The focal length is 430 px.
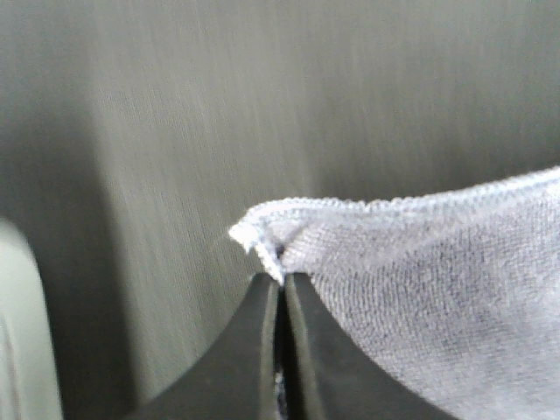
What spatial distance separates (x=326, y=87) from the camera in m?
0.240

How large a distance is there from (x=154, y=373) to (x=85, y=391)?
1.40 inches

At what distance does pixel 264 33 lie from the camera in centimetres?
25.6

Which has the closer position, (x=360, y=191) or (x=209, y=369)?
(x=209, y=369)

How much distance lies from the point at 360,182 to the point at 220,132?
0.083 meters

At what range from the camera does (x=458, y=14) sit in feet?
0.782

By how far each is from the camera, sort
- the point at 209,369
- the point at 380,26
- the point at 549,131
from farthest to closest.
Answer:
the point at 380,26
the point at 549,131
the point at 209,369

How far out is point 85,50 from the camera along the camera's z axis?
0.903 ft

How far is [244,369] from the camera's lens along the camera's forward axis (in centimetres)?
7.3

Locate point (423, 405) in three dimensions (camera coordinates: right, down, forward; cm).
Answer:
(2.1, 3.1, 6.2)

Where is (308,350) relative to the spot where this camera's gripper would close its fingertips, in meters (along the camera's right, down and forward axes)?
(0.006, -0.002, -0.041)

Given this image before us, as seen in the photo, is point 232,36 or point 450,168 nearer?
point 450,168

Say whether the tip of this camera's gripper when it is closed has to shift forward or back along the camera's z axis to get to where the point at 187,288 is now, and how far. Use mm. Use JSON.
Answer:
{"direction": "forward", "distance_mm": 94}

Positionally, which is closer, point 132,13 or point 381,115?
point 381,115

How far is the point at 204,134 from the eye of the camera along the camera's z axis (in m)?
0.243

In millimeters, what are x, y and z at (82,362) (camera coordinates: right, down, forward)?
(-96, 84, 213)

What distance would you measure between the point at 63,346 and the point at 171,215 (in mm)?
83

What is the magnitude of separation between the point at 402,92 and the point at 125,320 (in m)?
0.184

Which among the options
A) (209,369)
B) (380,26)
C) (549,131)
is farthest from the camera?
(380,26)

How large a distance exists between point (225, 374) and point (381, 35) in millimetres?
219

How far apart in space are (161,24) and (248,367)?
0.809ft

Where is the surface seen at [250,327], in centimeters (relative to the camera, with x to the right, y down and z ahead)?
(-0.6, 2.8, 8.7)

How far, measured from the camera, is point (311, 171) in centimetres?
22.6

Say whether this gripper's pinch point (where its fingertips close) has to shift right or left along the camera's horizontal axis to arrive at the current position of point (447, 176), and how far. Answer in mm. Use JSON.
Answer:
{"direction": "right", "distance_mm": 81}

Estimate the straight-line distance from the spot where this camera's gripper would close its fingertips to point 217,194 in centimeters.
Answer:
11.6

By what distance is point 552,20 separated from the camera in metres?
0.227

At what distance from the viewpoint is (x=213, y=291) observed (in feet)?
0.696
